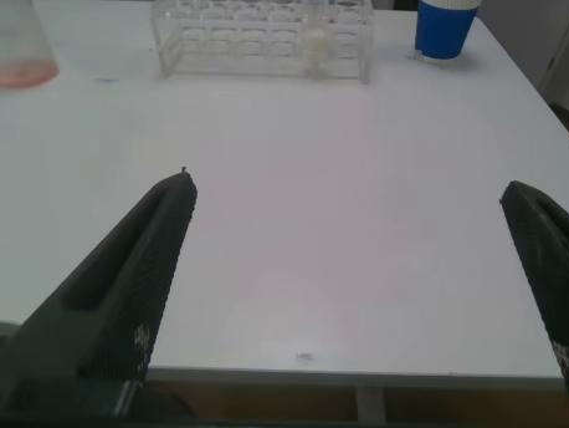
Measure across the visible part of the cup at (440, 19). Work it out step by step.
Physical size ≈ 6.2 cm
Edges: (417, 17), (470, 22)
Apparent size = sqrt((470 - 417)^2 + (22 - 17)^2) = 53 px
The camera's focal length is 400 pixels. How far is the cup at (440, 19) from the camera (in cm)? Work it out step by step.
Distance = focal length * physical size / apparent size = 400 * 6.2 / 53 = 46.8 cm
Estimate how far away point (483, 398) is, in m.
0.239
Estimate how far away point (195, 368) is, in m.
0.225
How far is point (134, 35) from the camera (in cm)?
54.0
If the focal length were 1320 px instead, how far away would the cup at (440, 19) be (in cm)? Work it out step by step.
Distance = focal length * physical size / apparent size = 1320 * 6.2 / 53 = 154.4 cm
